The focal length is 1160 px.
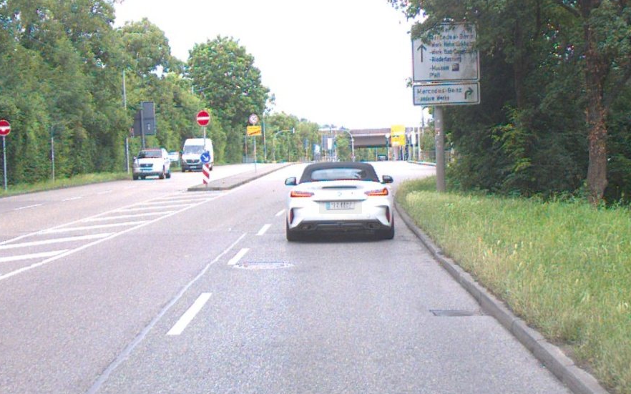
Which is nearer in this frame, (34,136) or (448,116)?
(448,116)

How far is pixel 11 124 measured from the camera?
4671cm

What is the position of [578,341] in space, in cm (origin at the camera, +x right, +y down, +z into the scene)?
(190, 99, 838)

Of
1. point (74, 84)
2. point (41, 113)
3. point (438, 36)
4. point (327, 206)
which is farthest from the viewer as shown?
point (74, 84)

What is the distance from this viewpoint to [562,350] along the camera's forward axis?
8.25m

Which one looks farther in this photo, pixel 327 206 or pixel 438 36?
pixel 438 36

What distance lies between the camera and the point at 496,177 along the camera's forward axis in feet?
114

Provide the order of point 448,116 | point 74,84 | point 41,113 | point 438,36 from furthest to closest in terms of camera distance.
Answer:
point 74,84, point 41,113, point 448,116, point 438,36

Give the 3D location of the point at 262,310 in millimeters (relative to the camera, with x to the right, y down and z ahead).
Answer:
(-526, 1065, 11440)

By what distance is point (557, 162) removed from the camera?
33.8 m

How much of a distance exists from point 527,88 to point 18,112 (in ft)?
77.4

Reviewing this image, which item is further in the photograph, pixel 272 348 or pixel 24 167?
pixel 24 167

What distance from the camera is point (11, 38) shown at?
5523 centimetres

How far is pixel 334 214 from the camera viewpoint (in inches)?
738

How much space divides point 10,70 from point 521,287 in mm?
49244

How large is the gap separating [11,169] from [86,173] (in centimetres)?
1559

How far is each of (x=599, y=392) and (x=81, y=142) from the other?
2296 inches

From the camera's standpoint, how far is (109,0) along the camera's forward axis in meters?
66.2

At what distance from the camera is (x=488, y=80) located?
116 feet

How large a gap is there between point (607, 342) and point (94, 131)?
6239 cm

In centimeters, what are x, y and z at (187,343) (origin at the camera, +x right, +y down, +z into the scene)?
(-102, 112, 929)

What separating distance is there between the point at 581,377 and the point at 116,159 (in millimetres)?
68273

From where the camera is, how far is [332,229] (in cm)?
1875
